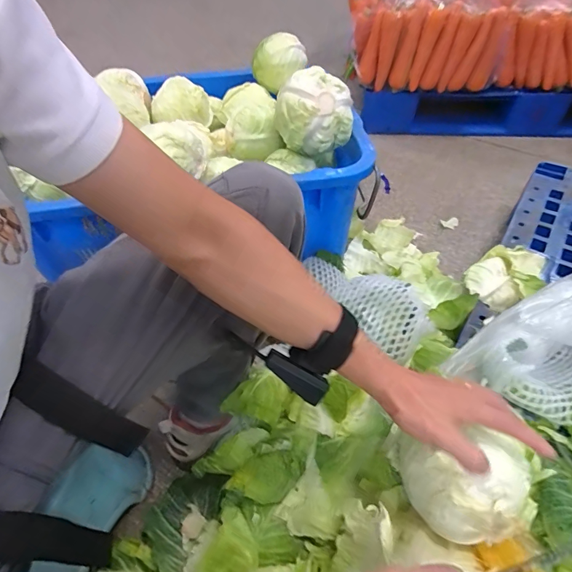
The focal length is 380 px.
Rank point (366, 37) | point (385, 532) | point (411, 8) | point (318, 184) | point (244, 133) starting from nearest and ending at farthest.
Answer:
point (385, 532) < point (318, 184) < point (244, 133) < point (411, 8) < point (366, 37)

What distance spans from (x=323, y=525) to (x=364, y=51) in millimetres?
1321

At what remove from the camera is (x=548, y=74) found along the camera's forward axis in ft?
4.048

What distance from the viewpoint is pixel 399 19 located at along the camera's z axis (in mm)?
1114

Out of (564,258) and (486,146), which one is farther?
(486,146)

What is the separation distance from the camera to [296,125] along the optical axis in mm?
632

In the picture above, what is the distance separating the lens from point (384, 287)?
59.6cm

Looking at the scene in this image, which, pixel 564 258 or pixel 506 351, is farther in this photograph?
pixel 564 258

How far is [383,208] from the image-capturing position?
3.605 ft

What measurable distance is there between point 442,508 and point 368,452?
142 millimetres

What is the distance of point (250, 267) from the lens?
32.4 cm

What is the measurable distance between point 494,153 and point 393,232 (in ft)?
1.903

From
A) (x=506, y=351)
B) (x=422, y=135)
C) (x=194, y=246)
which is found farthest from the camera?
(x=422, y=135)

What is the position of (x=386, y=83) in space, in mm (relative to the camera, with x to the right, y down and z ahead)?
(344, -693, 1288)

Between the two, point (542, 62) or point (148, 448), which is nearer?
point (148, 448)

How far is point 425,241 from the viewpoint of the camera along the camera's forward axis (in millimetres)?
1015

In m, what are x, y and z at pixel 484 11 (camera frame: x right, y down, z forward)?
(0.560, -0.772, 1.060)

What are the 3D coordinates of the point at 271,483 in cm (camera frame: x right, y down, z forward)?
(-2.0, 26.9, 51.2)

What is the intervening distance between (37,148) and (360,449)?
0.487m

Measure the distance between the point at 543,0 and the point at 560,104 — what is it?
1.029 ft

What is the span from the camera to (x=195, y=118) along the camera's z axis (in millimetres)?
778

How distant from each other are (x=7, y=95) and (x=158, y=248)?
0.448 ft

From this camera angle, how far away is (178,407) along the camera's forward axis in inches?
22.61
